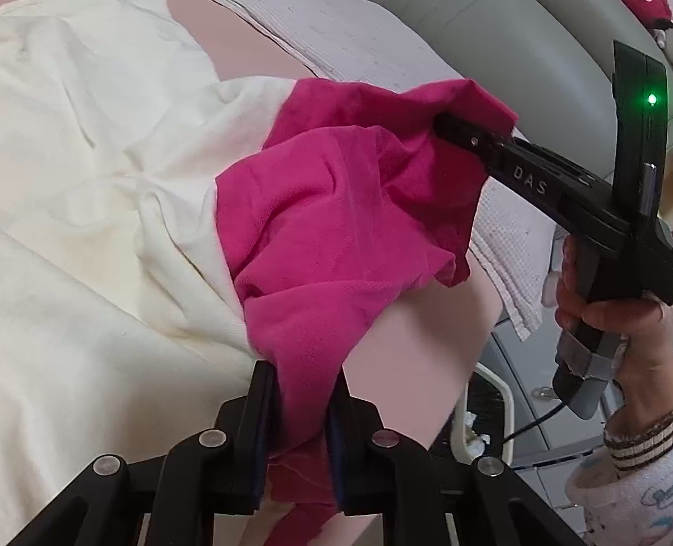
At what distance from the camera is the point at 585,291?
0.181 metres

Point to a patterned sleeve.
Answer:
(658,505)

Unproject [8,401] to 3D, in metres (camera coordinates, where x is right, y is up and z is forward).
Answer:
(-0.148, -0.060, 0.097)

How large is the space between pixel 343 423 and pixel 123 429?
0.109 m

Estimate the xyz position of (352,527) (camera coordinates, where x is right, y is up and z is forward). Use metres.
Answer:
(0.016, -0.167, 0.184)

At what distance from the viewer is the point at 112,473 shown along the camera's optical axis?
2.15 inches

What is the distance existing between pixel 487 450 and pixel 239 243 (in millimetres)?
712

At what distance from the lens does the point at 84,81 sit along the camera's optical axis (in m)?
0.195

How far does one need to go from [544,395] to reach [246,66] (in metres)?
0.831

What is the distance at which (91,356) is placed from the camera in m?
0.126

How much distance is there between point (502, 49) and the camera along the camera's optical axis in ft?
1.917

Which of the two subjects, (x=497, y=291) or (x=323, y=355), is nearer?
(x=323, y=355)

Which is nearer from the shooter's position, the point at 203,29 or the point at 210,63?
the point at 210,63

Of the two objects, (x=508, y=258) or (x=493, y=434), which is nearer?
(x=508, y=258)

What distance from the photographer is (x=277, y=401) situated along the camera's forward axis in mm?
99

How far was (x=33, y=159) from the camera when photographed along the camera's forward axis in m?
0.153

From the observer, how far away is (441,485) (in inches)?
2.53
